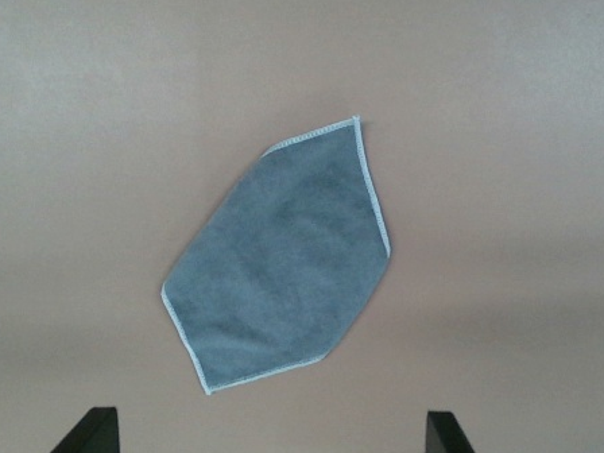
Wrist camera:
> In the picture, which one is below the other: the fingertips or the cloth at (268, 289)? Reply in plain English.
The fingertips appear below the cloth at (268, 289) in the picture.
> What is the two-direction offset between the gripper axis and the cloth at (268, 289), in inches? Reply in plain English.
Go 1.2 in to the left and 1.8 in down.
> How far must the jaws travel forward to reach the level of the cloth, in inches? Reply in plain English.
It's 15.1 in.
